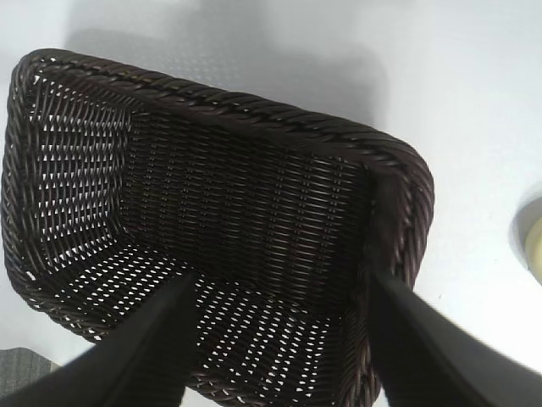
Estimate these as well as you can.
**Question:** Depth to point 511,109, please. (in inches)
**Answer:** Around 10.8in.

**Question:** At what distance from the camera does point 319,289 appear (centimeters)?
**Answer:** Around 32.4cm.

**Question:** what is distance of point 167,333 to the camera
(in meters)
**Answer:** Around 0.093m.

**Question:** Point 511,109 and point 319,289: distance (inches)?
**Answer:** Around 6.9in.

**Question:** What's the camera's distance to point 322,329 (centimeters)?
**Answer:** Around 32.0cm.

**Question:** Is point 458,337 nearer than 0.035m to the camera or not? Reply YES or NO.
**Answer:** NO.

